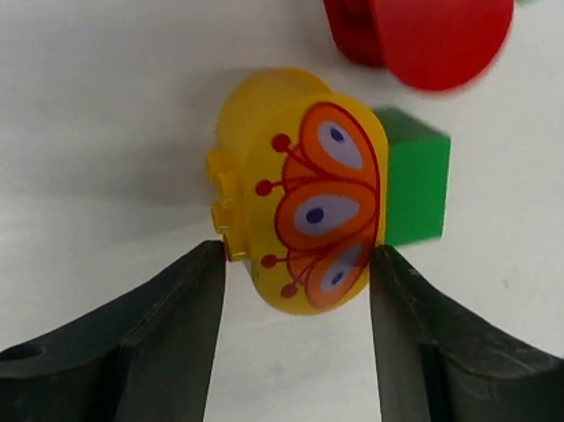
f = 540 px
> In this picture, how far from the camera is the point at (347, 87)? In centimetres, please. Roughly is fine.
The depth is 16 centimetres.
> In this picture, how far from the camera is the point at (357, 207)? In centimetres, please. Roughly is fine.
The depth is 14 centimetres.
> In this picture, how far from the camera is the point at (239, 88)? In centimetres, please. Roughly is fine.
The depth is 15 centimetres.
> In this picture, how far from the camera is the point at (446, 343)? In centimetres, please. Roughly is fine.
The depth is 8 centimetres.
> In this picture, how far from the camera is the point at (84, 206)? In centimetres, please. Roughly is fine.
The depth is 15 centimetres.
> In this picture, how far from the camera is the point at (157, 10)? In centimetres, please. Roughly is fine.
The depth is 13 centimetres.
